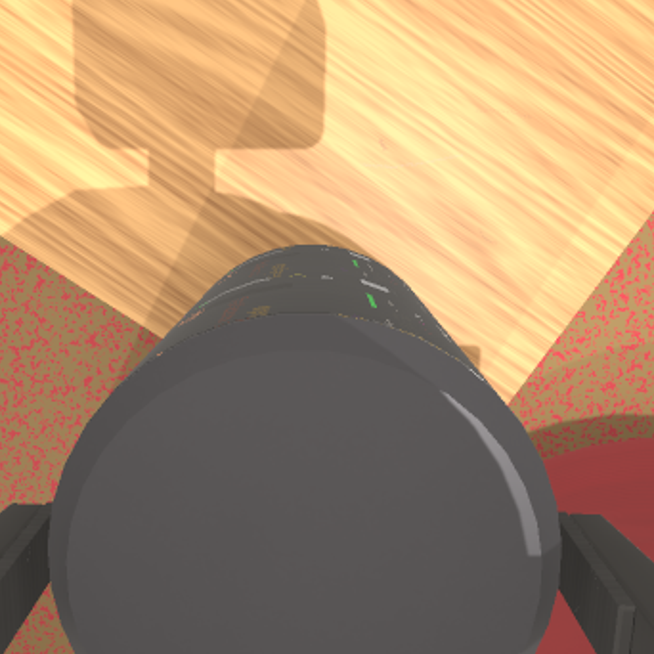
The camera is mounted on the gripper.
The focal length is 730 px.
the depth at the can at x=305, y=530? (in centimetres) 10.0 cm
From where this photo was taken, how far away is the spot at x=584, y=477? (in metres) 0.200 m
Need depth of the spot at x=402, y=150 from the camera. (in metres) 0.197 m
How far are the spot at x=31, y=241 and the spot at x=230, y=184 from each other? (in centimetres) 5.7 cm
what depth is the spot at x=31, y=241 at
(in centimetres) 20.1 cm
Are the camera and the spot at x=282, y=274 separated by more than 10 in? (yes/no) no
